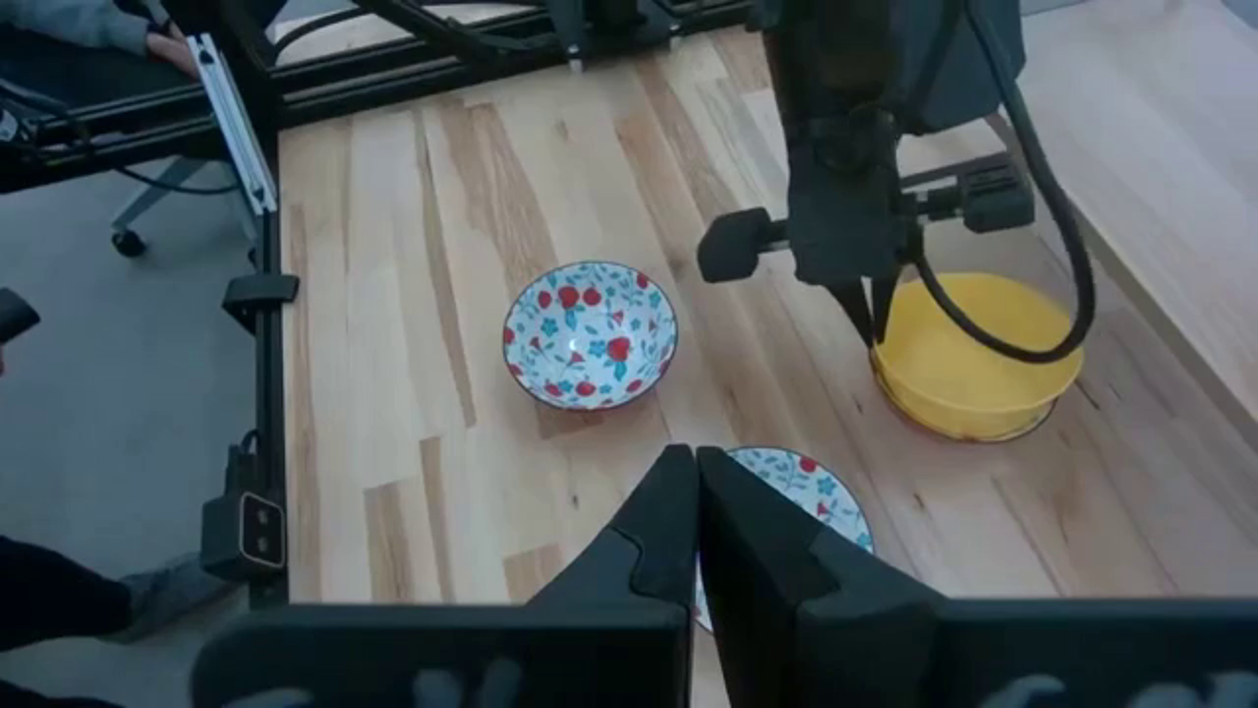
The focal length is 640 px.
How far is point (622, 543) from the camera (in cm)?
7.0
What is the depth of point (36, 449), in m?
1.38
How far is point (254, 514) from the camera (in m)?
0.40
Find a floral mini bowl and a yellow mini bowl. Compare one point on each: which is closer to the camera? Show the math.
Floral mini bowl: at (592, 321), depth ≈ 49.1 cm
Yellow mini bowl: at (979, 396), depth ≈ 42.7 cm
Compare the depths: 42.7 < 49.1
Closer: yellow mini bowl
